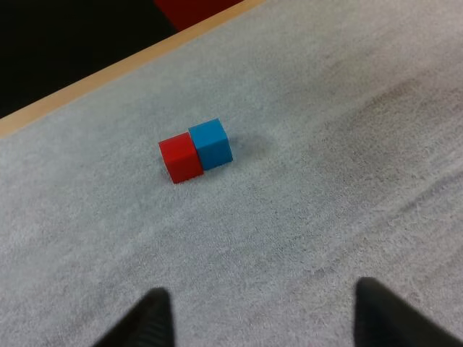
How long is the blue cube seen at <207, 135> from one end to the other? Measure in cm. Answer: 5.4cm or so.
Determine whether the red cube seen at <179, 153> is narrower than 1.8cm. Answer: no
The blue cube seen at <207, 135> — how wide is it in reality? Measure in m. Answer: Approximately 0.038m.
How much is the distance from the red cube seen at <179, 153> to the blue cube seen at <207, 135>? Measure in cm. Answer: 4.1cm
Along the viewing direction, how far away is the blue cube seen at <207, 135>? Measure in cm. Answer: Somewhere near 52.3cm.
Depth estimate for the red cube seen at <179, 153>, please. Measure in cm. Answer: Approximately 51.1cm.
